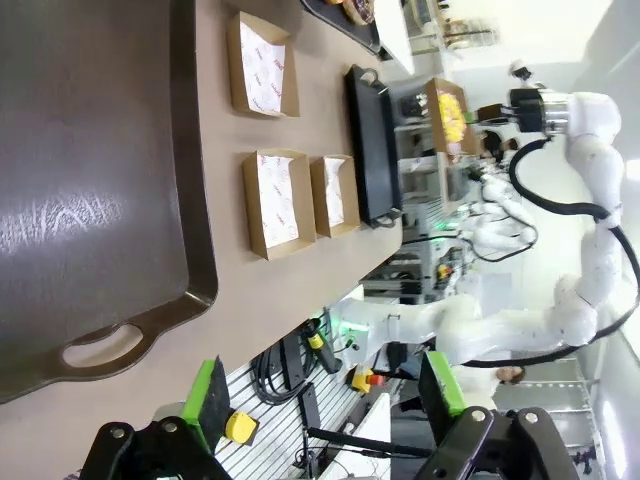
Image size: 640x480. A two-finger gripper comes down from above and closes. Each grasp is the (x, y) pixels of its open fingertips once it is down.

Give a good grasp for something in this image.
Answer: [[284, 236], [288, 261]]

